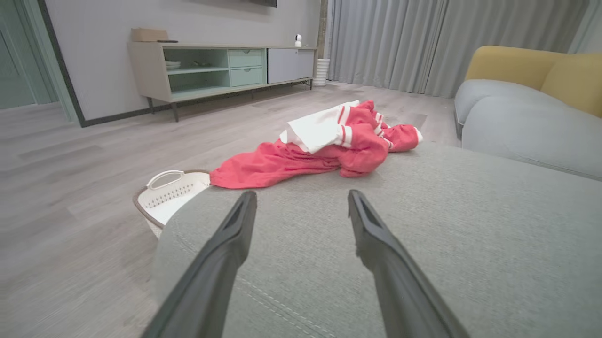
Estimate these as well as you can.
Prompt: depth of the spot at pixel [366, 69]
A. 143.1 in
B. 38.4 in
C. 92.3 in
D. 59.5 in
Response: A

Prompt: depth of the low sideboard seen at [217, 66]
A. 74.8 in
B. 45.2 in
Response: A

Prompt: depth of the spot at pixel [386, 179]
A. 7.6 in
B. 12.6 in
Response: B

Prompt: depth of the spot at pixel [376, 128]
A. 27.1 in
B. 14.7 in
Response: B

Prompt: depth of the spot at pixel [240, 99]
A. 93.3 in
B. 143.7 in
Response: A

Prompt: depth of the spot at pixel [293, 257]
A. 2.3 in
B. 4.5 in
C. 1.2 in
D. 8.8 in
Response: D

